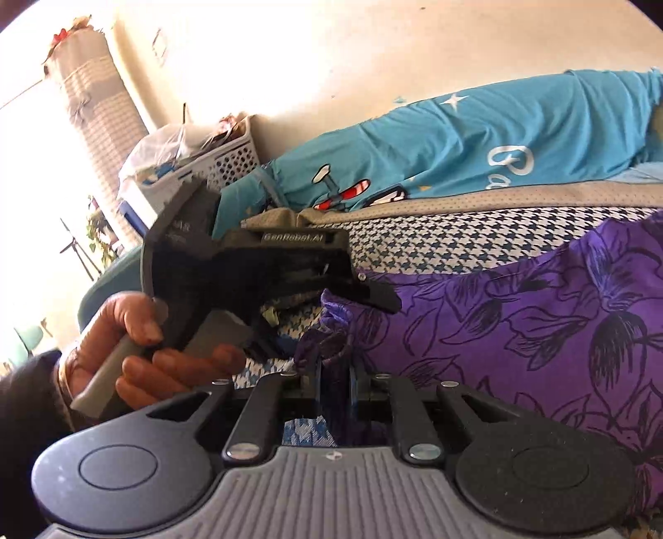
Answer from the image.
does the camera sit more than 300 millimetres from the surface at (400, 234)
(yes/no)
Yes
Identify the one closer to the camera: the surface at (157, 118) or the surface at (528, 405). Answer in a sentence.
The surface at (528, 405) is closer to the camera.
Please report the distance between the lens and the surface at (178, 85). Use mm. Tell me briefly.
Around 901 millimetres.
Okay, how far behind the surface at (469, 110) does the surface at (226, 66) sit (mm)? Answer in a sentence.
The gap is 343 millimetres.
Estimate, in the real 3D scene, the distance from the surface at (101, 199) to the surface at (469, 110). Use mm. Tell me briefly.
About 1448 millimetres apart.
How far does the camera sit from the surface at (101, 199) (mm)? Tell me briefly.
Roughly 1073 millimetres from the viewpoint.
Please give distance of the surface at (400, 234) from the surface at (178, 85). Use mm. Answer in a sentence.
They're about 1097 millimetres apart.
